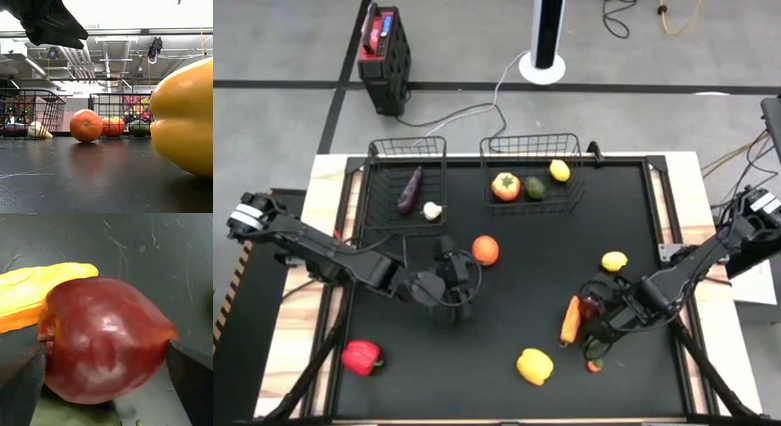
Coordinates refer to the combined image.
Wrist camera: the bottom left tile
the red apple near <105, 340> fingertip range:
18 millimetres.
